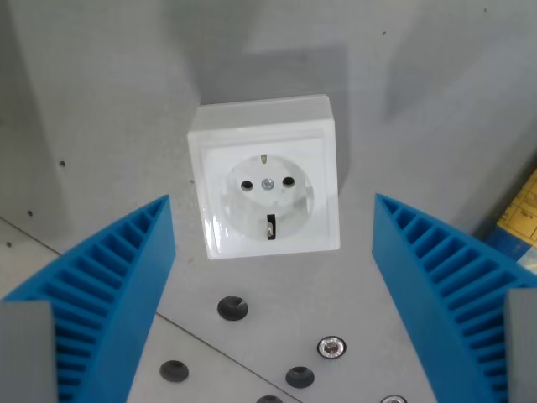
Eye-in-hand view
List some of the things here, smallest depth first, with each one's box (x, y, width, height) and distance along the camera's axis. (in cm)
white power socket: [188, 96, 152, 163], 22.7 cm
silver metal screw: [262, 178, 12, 12], 23.1 cm
yellow and blue object: [487, 170, 50, 103], 25.1 cm
silver metal screw: [317, 337, 30, 22], 31.3 cm

